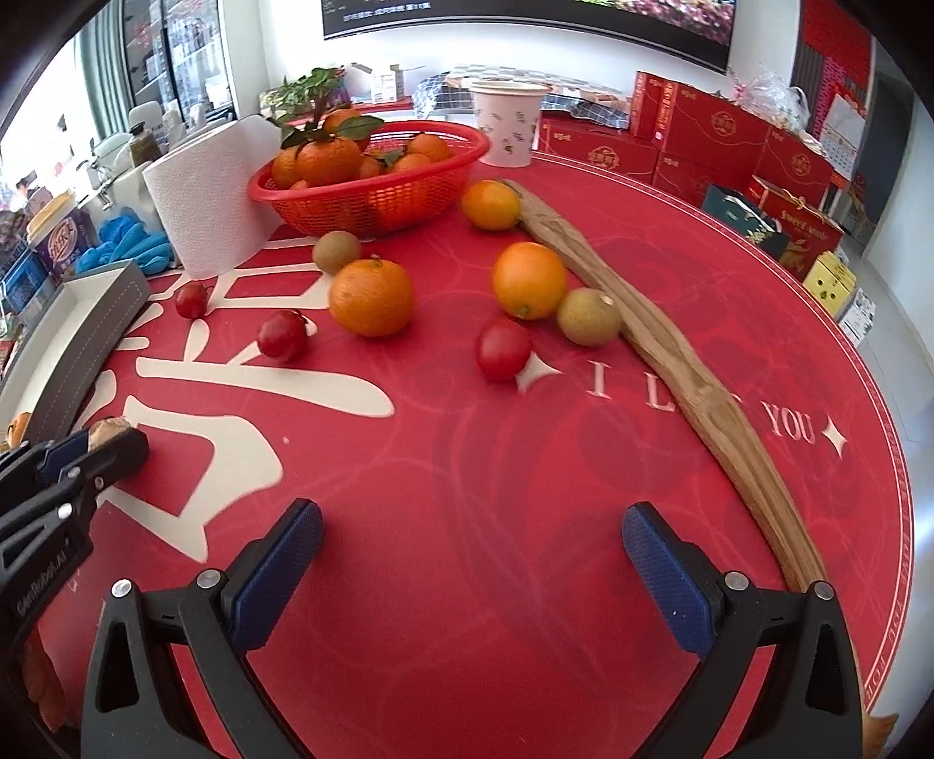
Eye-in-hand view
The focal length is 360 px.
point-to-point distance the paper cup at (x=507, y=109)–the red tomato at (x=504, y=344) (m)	0.251
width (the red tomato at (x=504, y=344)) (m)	0.020
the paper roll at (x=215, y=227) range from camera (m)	0.173
